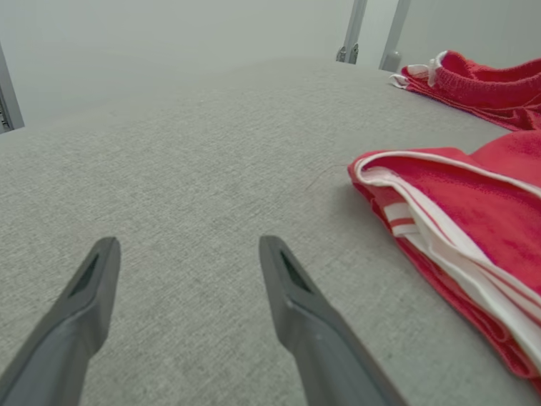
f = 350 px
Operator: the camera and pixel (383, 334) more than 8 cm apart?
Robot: Yes
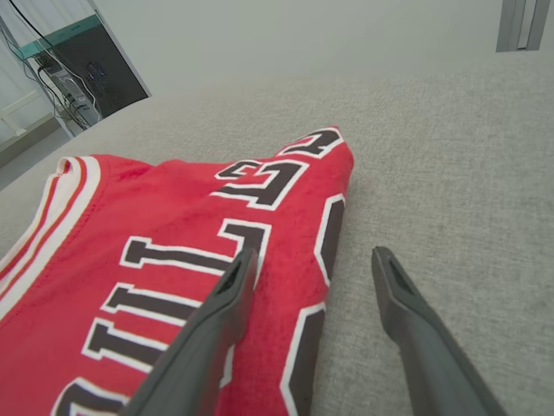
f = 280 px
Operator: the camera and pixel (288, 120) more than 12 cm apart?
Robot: Yes
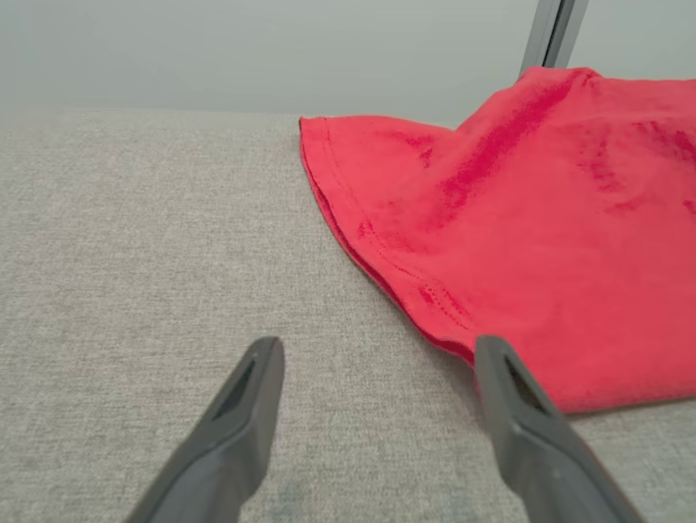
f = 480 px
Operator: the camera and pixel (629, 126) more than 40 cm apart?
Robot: No
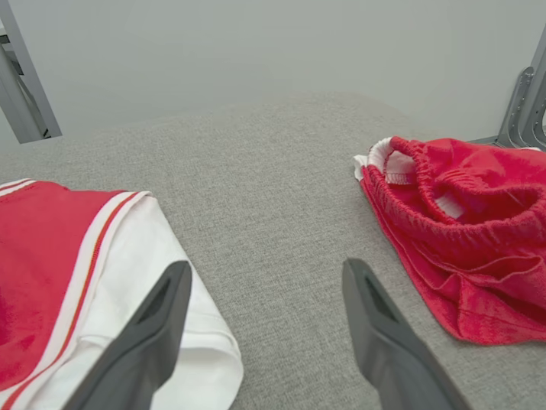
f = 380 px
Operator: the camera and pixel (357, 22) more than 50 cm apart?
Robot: Yes
